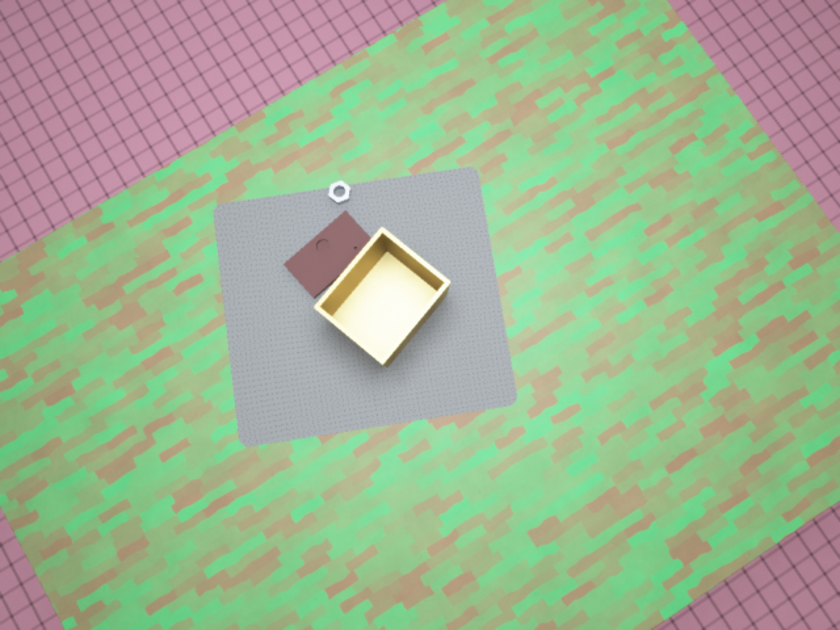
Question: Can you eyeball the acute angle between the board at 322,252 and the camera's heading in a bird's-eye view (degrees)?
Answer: 49

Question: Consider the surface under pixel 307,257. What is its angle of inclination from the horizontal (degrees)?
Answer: 0

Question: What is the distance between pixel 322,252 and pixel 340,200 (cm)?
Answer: 9.1

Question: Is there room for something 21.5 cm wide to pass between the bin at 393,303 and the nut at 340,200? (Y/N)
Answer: N

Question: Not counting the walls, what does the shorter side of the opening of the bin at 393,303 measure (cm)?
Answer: 11.6

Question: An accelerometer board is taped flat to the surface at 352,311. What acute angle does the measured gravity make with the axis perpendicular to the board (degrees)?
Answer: 0

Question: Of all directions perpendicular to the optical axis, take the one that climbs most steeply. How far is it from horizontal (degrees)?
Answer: 7

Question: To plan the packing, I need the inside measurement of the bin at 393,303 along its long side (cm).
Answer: 14.0

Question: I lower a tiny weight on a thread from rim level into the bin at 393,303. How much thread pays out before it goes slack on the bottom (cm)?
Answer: 12.1

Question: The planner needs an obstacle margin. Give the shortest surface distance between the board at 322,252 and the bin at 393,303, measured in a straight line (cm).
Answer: 1.6

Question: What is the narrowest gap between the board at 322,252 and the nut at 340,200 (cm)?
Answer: 1.5

